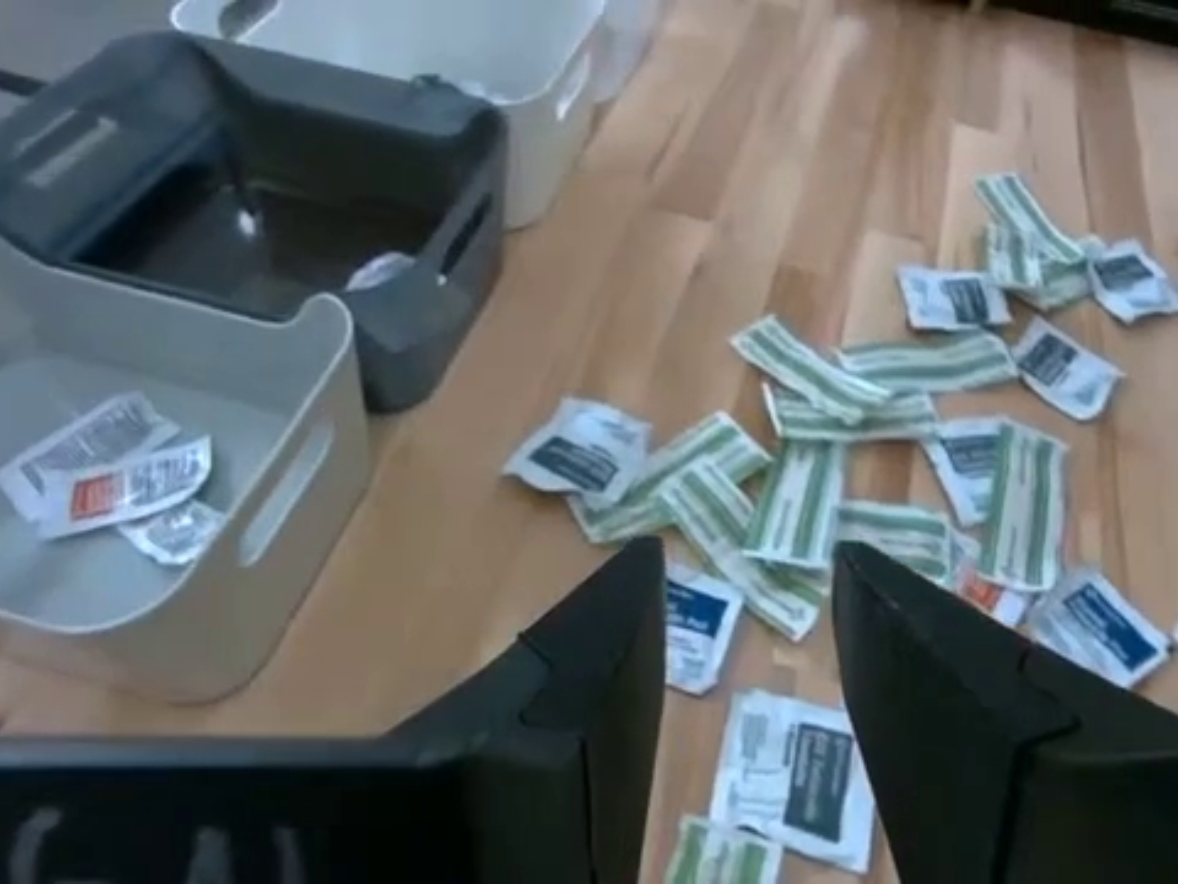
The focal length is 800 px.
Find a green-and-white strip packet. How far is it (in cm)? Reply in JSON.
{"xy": [1022, 541], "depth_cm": 34.5}
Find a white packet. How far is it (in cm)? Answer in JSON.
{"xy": [580, 455], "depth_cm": 34.5}
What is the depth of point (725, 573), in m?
0.32
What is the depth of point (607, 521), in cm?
33.0
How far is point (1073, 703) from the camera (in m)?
0.06
